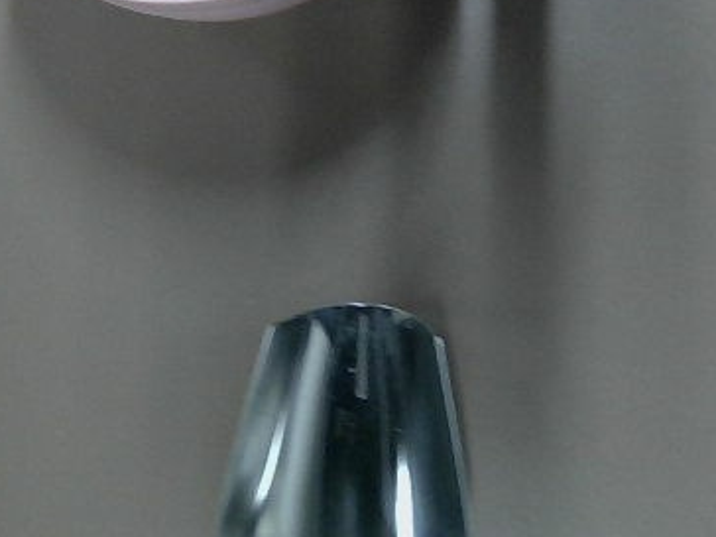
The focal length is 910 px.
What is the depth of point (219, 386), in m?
0.385
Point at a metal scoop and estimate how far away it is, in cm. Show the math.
Location: (339, 500)
Opposite edges: (219, 514), (467, 514)
Apparent span = 467 - 219 = 248 px
True span ≈ 9.5 cm
Depth = focal length * true span / apparent span = 910 * 9.5 / 248 = 34.9 cm
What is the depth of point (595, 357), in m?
0.371
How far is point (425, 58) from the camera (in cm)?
39.1
